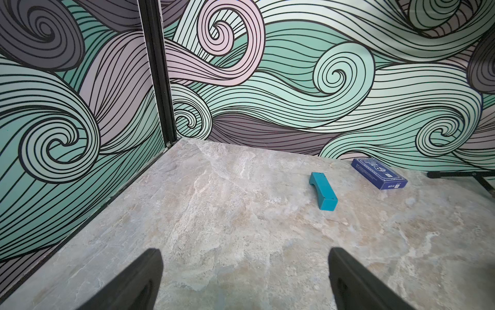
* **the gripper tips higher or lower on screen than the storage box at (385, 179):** lower
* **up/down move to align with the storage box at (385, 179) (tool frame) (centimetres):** 11 down
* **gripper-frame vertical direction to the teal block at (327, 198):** down
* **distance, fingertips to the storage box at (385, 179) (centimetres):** 39
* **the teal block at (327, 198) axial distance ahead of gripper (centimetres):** 17
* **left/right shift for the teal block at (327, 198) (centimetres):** 14 to the right
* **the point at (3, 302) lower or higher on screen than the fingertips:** lower
